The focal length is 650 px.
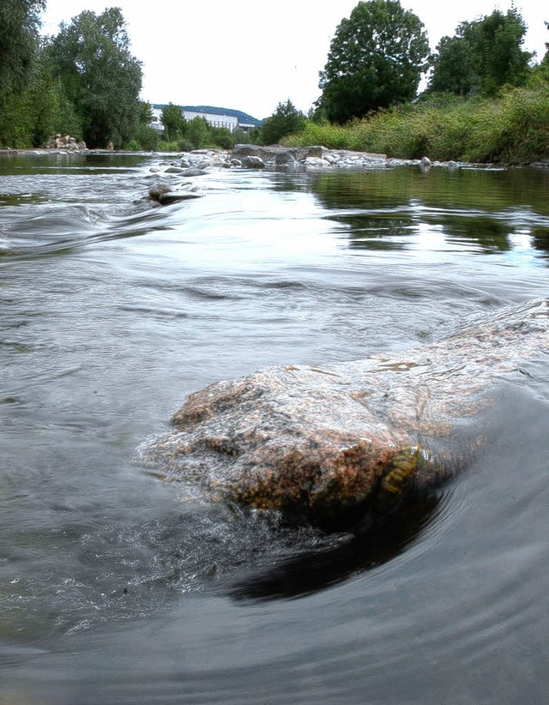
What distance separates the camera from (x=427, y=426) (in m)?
2.07

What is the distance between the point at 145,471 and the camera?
199 centimetres

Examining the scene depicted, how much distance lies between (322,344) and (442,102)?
1566 inches

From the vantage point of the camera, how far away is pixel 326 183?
15.8m

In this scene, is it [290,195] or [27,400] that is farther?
[290,195]

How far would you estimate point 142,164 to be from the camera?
28.1 metres

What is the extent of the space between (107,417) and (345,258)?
3688mm

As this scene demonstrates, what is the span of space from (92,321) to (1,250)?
2.76 m

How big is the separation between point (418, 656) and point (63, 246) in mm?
5714

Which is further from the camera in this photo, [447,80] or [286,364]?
[447,80]

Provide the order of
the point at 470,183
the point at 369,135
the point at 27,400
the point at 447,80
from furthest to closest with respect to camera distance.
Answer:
the point at 447,80, the point at 369,135, the point at 470,183, the point at 27,400

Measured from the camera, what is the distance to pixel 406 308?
4.07 metres

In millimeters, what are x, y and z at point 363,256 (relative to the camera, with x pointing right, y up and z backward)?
(784, 844, -5758)

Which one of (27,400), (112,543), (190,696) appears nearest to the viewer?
(190,696)

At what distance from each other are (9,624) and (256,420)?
92 centimetres

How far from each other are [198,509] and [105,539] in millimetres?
260

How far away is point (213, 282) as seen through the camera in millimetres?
4746

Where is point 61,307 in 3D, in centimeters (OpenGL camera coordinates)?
(-127, 27, -388)

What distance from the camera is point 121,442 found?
2.18 meters

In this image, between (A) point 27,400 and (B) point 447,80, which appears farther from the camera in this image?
(B) point 447,80

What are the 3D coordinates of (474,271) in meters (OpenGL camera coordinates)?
(1.58, 0.64, -5.14)

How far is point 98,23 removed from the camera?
56.2 metres

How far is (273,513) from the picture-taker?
1772 mm
